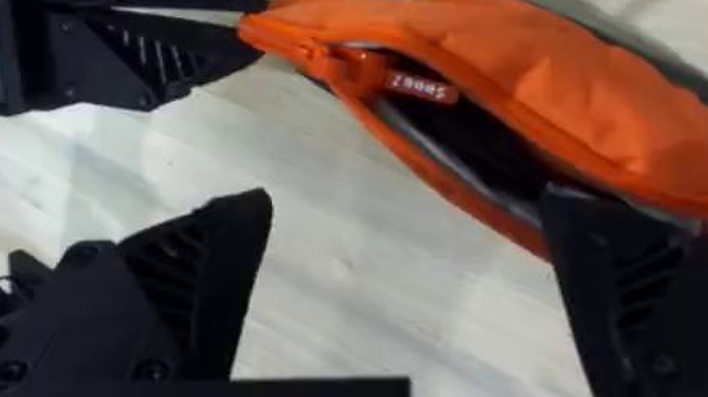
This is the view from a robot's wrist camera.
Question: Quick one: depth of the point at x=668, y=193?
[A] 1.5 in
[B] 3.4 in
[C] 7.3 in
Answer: C

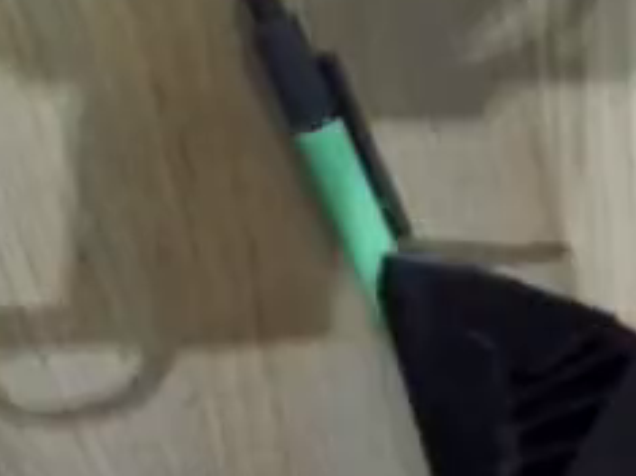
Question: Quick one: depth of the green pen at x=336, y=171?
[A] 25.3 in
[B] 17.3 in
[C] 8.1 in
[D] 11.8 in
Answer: C

